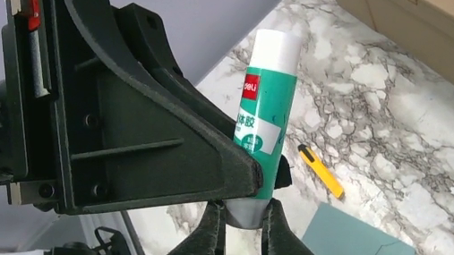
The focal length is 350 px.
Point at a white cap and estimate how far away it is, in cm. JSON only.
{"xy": [276, 52], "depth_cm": 12.3}
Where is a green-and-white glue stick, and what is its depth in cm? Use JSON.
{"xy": [269, 82], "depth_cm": 12.4}
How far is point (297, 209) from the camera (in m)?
0.483
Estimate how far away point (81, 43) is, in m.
0.148
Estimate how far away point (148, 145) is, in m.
0.137
